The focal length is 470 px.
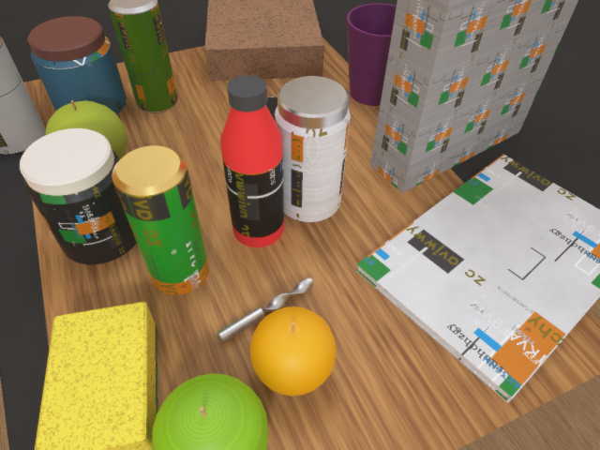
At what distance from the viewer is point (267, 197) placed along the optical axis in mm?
416

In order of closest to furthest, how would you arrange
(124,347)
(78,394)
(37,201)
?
1. (78,394)
2. (124,347)
3. (37,201)

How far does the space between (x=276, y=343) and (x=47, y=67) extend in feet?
1.360

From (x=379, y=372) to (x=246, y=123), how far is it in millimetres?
224

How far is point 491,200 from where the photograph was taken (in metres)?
0.497

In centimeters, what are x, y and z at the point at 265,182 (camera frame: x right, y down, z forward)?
(-2.9, -3.6, 40.2)

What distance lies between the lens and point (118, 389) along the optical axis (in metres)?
0.329

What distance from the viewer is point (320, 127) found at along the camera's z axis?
0.395m

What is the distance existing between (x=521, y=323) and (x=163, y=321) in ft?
1.004

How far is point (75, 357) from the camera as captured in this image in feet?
1.128

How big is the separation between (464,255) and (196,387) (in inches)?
10.85

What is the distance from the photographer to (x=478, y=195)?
50.2 centimetres

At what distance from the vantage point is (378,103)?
62.0 cm

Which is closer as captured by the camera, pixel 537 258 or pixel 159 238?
pixel 159 238

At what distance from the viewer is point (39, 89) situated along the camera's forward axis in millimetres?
638

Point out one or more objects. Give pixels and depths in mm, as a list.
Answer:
- book (495,271): 437 mm
- can (144,53): 541 mm
- jar (312,145): 405 mm

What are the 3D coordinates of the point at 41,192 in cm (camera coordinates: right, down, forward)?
(-20.5, -2.6, 37.7)

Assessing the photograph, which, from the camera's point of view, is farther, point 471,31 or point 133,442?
point 471,31
